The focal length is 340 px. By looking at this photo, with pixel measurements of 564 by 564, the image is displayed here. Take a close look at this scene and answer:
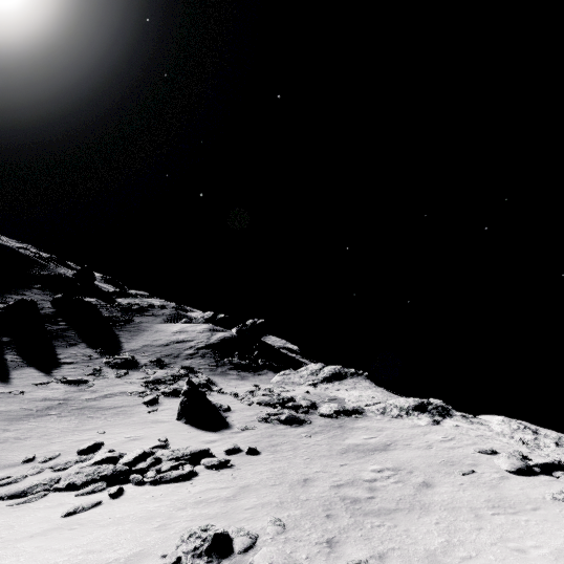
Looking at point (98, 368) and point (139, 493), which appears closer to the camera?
point (139, 493)

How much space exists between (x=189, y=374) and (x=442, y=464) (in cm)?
2365

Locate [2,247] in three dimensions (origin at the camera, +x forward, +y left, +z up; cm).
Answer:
(6032, 4733, 533)

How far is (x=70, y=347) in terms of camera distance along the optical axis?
35282 millimetres

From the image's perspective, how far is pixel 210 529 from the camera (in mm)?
7970

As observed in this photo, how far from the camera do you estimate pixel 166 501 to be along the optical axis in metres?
10.4

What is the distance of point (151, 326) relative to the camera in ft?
147

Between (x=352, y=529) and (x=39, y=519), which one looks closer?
(x=352, y=529)

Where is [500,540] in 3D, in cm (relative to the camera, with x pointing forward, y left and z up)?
(801, -548, -653)

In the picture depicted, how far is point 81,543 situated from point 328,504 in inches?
251

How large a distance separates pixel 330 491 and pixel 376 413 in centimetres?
1295

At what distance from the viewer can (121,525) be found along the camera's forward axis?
356 inches

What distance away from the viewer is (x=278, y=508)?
941 centimetres

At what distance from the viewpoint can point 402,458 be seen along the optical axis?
1427 cm

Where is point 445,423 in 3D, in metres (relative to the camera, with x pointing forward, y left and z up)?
(20.31, -10.25, -8.99)

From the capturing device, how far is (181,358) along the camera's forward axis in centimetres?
3575

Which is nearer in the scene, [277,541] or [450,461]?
[277,541]

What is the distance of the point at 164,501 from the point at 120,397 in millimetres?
17110

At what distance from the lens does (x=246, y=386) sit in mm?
30424

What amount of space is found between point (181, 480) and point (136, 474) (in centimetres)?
226

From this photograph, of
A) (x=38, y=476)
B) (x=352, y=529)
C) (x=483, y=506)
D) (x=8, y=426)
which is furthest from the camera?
(x=8, y=426)

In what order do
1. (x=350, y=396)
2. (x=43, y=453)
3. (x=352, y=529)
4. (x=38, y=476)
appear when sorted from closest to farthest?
(x=352, y=529) < (x=38, y=476) < (x=43, y=453) < (x=350, y=396)

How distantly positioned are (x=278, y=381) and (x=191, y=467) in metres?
19.9
